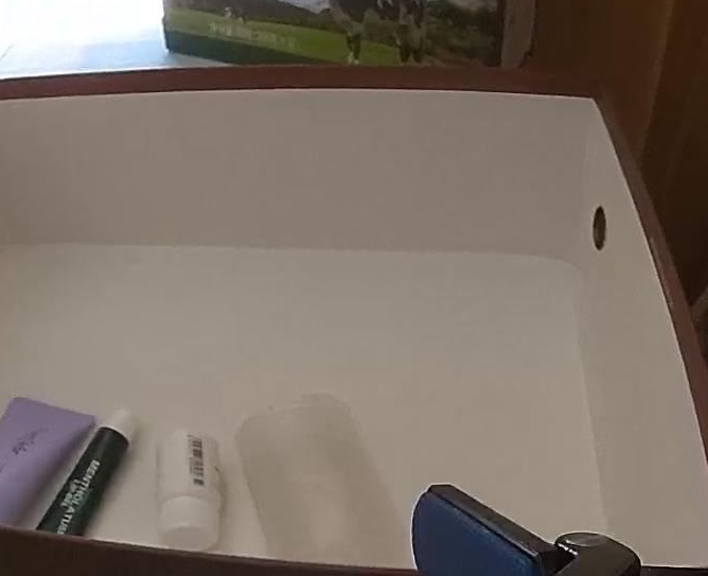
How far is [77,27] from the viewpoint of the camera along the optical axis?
66.7 cm

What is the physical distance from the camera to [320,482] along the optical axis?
323mm

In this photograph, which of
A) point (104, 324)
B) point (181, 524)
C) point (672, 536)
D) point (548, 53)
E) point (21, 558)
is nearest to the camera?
point (21, 558)

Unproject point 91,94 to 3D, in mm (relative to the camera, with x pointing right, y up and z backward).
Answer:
(-129, 98, -375)

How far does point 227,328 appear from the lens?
406 mm

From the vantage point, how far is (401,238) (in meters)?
0.438

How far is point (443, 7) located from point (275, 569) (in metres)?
0.404

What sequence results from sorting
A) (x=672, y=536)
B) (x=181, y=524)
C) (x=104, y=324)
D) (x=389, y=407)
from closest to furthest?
(x=672, y=536), (x=181, y=524), (x=389, y=407), (x=104, y=324)

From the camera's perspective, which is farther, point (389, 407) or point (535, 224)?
point (535, 224)

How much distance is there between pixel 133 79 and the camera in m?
0.374

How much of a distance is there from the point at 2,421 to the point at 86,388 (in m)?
0.045

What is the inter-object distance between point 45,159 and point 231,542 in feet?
0.751

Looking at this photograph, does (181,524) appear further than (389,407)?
No

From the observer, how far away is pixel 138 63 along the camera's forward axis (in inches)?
24.19

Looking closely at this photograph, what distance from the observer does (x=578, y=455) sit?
0.355 m

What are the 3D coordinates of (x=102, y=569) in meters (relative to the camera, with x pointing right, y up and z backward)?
(-0.067, -0.079, -0.203)

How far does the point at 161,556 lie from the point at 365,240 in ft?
0.889

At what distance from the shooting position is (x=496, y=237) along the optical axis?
1.426 feet

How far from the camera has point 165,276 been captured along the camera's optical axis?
0.432 m

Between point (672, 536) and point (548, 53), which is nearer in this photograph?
point (672, 536)

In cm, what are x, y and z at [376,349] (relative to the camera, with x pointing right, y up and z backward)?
(1.2, -3.1, -39.9)

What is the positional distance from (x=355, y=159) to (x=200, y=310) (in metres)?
0.114

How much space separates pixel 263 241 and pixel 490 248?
128 millimetres
